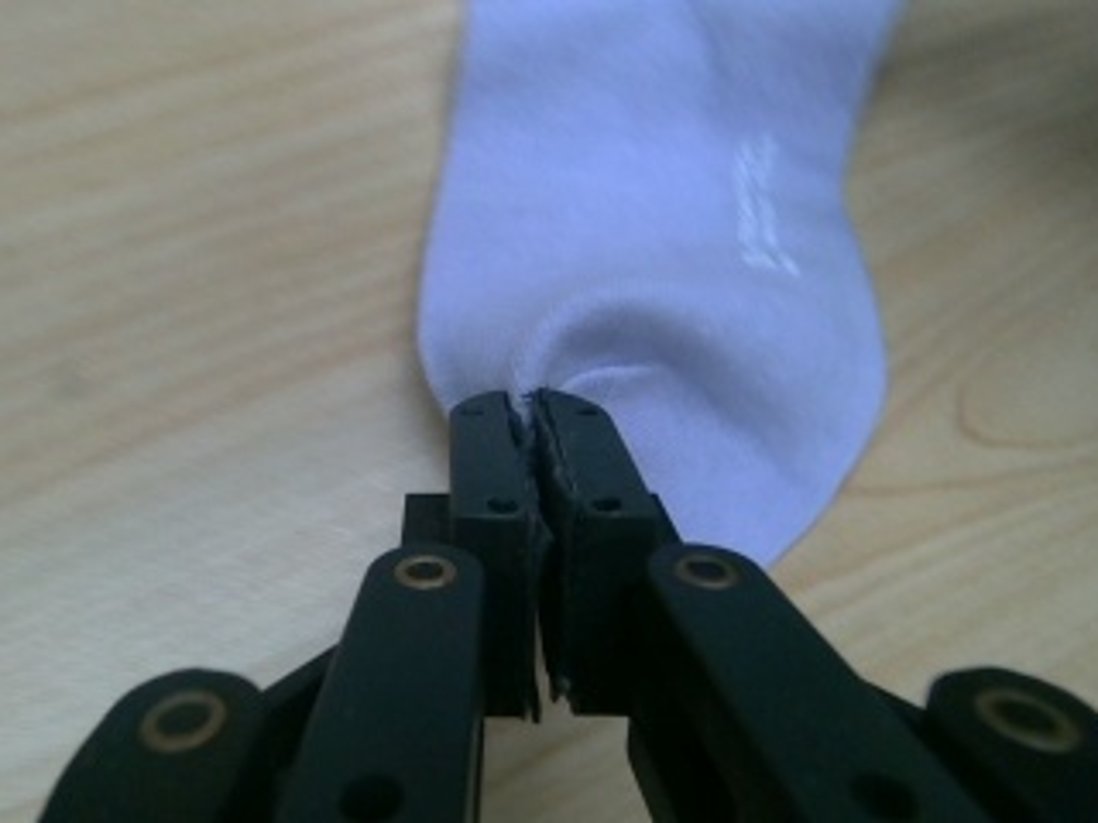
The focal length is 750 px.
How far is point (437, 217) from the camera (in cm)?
13.6
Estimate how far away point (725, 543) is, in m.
0.102
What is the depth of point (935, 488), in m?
0.129
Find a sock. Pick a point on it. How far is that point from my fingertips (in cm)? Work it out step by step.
Where the fingertips would meet: pixel (513, 454), depth: about 11.2 cm
Sock: pixel (646, 282), depth: about 11.7 cm
Ahead = object depth - fingertip depth = 11.7 - 11.2 = 0.5 cm
Right of the fingertips: about 2.1 cm
Down from the fingertips: about -2.7 cm
Total distance = sqrt(ahead^2 + right^2 + down^2) = sqrt(0.5^2 + 2.1^2 + (-2.7)^2) = 3.5 cm
